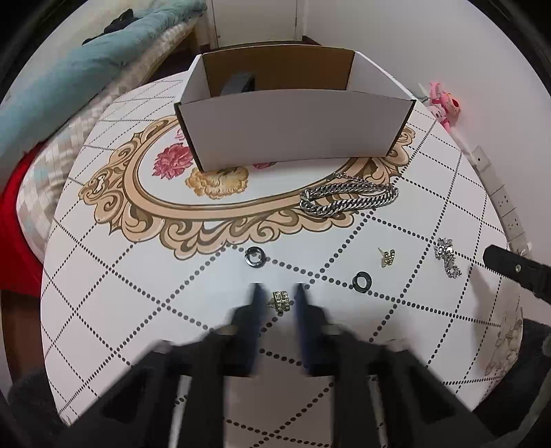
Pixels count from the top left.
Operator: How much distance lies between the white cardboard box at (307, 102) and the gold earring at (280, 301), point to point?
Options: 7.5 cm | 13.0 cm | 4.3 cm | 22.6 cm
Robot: 13.0 cm
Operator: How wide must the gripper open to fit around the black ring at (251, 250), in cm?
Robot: 1.4 cm
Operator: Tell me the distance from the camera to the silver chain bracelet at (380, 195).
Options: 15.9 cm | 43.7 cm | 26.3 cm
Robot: 15.9 cm
